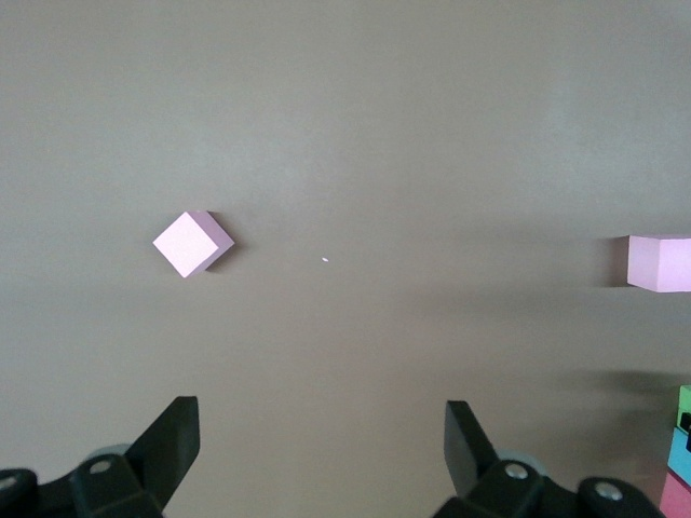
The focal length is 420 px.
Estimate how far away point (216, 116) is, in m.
0.55
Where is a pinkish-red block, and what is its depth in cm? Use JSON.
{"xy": [673, 496], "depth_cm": 56.8}
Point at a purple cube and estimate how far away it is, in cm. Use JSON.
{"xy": [195, 240], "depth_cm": 51.2}
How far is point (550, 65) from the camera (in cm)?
51.3
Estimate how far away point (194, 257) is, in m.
0.52
